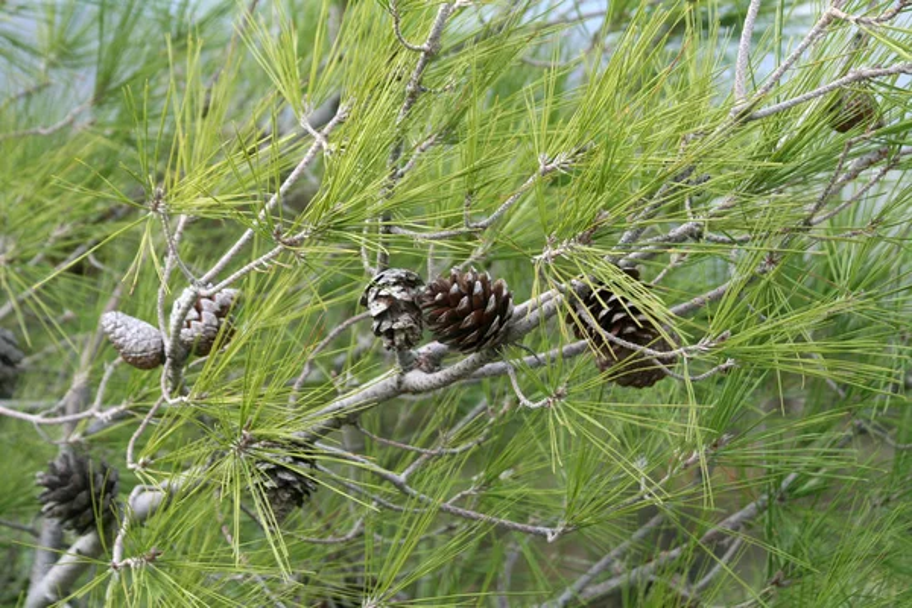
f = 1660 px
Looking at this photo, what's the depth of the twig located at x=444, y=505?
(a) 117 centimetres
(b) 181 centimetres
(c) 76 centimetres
(a) 117 centimetres
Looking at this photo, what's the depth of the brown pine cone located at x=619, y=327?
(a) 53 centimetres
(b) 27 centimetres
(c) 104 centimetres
(c) 104 centimetres
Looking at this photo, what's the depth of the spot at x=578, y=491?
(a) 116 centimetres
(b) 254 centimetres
(a) 116 centimetres
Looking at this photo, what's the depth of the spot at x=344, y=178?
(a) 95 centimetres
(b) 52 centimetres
(a) 95 centimetres
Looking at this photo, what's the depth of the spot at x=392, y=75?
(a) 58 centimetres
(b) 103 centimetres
(b) 103 centimetres
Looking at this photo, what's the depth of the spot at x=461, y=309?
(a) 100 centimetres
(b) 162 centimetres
(a) 100 centimetres
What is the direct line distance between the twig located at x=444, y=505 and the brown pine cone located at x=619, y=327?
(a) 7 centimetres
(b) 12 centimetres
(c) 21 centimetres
(c) 21 centimetres
